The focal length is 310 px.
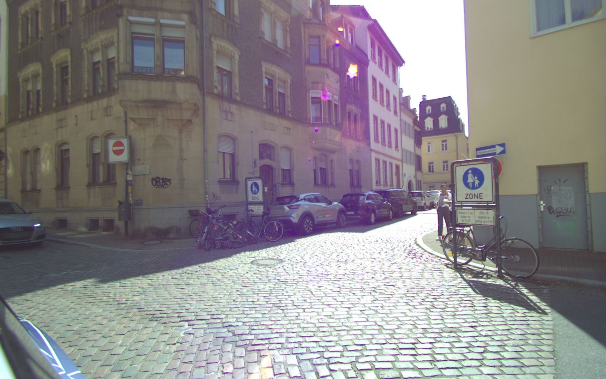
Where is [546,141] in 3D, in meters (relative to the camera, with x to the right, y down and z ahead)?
(5.98, -1.11, 7.58)

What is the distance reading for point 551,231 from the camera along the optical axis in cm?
778

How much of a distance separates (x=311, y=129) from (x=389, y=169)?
13577 mm

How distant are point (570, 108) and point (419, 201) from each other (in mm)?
17433

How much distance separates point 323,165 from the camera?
19880 millimetres

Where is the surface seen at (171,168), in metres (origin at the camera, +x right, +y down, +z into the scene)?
(-4.49, -0.68, 11.17)

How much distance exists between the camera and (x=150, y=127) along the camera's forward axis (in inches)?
435

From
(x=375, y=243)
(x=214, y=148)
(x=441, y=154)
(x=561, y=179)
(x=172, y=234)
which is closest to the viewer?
(x=561, y=179)

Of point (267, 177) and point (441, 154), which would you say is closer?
point (267, 177)

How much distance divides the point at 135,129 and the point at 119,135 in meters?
0.91

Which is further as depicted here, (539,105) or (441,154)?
(441,154)

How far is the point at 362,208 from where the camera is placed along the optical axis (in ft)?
46.7

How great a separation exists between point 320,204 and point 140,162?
269 inches

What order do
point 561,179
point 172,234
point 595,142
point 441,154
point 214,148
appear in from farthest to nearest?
point 441,154, point 214,148, point 172,234, point 561,179, point 595,142

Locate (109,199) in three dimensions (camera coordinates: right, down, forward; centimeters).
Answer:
(-722, 41, 1201)

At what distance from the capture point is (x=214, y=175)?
497 inches

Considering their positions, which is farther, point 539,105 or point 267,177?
point 267,177

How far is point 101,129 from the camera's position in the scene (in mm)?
12336

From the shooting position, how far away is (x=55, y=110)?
13838 mm

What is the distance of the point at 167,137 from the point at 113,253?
13.4 ft

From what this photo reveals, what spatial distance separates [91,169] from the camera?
1292cm

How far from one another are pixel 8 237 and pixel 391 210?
15536 mm

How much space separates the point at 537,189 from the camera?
25.4ft
